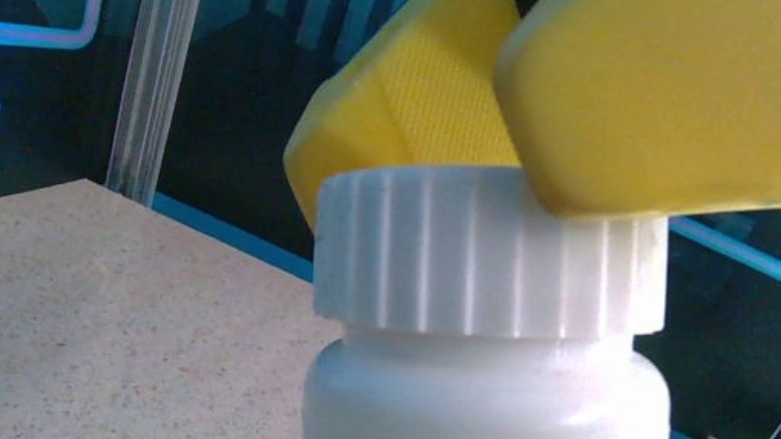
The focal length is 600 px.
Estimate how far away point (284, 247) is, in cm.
70.1
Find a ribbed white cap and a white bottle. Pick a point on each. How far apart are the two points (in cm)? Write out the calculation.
Ribbed white cap: at (488, 257), depth: about 5.3 cm
White bottle: at (481, 432), depth: about 5.4 cm
Offset in the image plane: about 1.6 cm
Depth offset = 5.4 - 5.3 = 0.1 cm
Distance = sqrt(offset in the image plane^2 + depth offset^2) = sqrt(1.6^2 + 0.1^2) = 1.6 cm
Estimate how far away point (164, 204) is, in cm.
69.7
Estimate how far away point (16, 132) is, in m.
0.529
